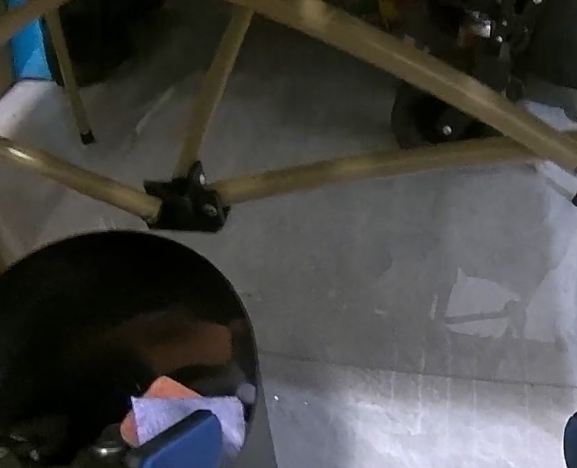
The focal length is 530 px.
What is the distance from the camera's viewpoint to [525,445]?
48.5 cm

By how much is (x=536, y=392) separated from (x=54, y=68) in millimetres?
1032

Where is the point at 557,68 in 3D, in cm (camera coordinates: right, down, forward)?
(44.2, -29.8, 78.1)

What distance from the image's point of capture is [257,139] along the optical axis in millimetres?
845

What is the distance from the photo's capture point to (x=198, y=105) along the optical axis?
0.330 meters

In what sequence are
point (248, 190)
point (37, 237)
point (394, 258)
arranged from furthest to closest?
point (37, 237) > point (394, 258) > point (248, 190)

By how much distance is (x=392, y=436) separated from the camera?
20.01 inches

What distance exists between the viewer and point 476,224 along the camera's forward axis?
70.3 centimetres

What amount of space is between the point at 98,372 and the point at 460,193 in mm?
556

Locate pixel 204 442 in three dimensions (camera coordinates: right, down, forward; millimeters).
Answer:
(-22, 50, 121)

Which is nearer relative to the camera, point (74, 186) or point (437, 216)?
point (74, 186)

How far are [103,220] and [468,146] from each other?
621 mm

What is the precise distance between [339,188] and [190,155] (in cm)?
46.3

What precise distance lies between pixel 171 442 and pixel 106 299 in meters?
0.300

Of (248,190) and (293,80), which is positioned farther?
(293,80)

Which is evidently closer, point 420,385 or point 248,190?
point 248,190

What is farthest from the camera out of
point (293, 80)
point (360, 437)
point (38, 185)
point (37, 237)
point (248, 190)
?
point (293, 80)

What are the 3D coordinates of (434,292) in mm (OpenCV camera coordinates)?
(180, 71, 629)

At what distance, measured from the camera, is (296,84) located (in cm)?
95.1

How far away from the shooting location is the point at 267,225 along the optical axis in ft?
2.354

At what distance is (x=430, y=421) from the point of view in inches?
20.30

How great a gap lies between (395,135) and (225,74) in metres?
0.480

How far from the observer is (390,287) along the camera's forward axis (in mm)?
637
